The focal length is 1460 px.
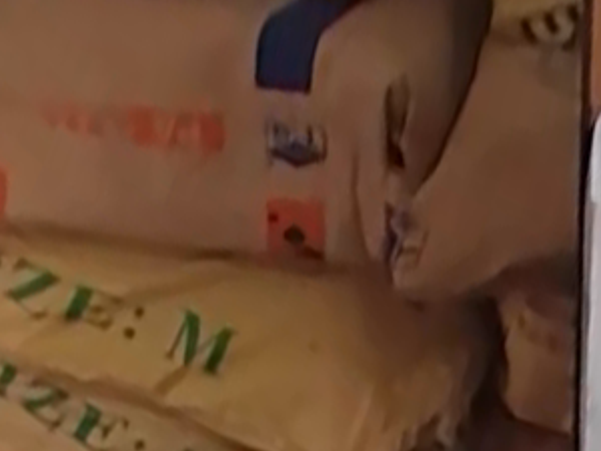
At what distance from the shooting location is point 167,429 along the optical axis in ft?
4.085

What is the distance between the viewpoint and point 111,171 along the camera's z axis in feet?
3.637

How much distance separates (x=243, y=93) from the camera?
105.6 centimetres

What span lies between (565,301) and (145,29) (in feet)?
1.157

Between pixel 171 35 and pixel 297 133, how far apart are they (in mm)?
113

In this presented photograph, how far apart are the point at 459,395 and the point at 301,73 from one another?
272mm

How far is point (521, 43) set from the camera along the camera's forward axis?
1029 millimetres

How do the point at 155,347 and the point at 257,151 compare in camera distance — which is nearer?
the point at 257,151

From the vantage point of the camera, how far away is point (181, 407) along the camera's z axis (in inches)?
47.48

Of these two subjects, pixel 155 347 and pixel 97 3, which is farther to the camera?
pixel 155 347

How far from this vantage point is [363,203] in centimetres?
103.9

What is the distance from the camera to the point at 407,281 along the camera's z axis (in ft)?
3.385

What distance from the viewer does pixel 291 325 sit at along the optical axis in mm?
1114

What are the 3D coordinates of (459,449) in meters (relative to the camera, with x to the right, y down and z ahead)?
(0.125, 0.176, 1.143)

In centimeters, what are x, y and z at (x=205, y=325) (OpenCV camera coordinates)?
(-7.5, 7.9, 115.1)

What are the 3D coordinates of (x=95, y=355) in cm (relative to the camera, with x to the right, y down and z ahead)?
(-16.9, 10.7, 120.6)

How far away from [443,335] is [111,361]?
0.295 metres

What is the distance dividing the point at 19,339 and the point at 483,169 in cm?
43.4

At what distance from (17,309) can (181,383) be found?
0.489ft

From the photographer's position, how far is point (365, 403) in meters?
1.106

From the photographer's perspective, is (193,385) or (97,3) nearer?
(97,3)
